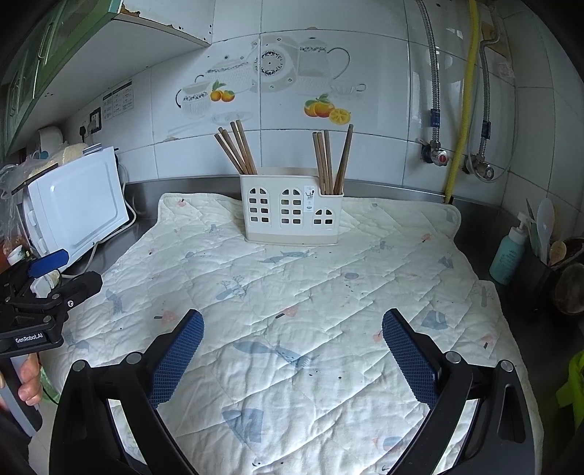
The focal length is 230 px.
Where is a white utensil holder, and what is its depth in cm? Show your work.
Pixel: (284, 205)
Endpoints: (243, 206), (341, 206)
Apparent span = 341 - 243 = 98 px
Actual span ~ 18.8 cm
Distance from the camera = focal length * actual span / apparent span = 230 * 18.8 / 98 = 44.1 cm
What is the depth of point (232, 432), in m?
0.157
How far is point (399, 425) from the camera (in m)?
0.152
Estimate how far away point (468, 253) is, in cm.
42.5
